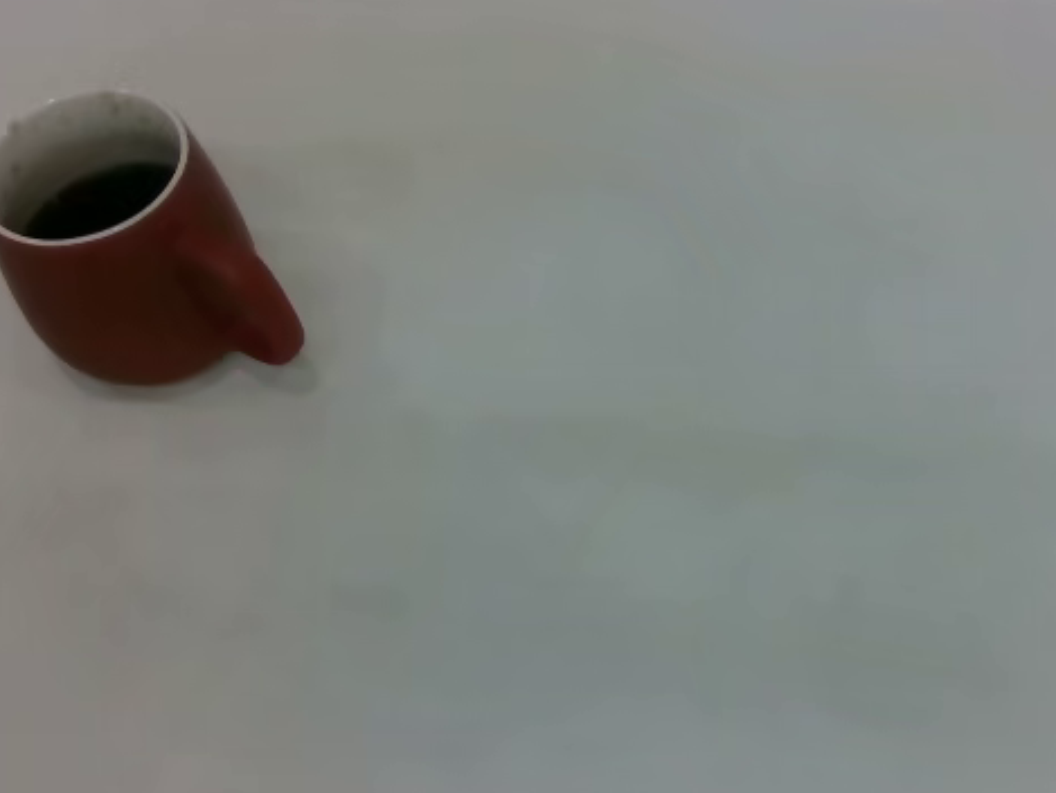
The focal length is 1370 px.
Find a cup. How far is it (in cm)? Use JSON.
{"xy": [127, 271], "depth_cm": 51.6}
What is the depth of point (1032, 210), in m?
0.618
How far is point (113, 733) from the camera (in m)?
0.505
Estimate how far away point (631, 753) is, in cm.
49.8
